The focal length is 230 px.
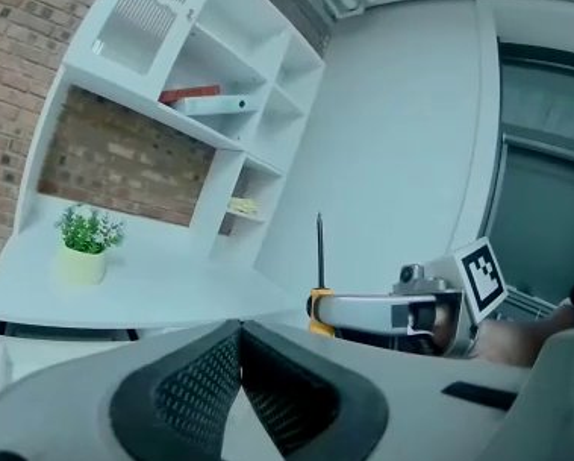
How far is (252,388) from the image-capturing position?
0.094m

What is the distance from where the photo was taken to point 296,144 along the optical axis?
1105 millimetres

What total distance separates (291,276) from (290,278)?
0.045 ft

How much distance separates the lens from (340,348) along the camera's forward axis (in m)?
0.078

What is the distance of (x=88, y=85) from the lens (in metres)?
0.491

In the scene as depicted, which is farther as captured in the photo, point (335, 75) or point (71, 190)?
point (335, 75)

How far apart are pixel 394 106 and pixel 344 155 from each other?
392mm

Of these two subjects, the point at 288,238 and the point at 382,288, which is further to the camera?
the point at 288,238

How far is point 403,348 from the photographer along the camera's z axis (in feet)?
0.646

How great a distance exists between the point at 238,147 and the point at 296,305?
68.2 cm

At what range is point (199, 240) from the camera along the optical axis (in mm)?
969

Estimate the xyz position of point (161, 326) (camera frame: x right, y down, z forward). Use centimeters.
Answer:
(-27.9, 23.0, 45.9)

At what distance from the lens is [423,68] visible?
3.504 ft

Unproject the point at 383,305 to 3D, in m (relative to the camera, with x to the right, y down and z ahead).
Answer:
(0.081, 0.062, 0.186)

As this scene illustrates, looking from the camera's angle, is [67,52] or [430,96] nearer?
[67,52]

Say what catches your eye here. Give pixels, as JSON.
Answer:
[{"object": "screwdriver", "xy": [320, 273]}]

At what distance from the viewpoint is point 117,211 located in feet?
2.701

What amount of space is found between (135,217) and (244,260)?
0.570 metres
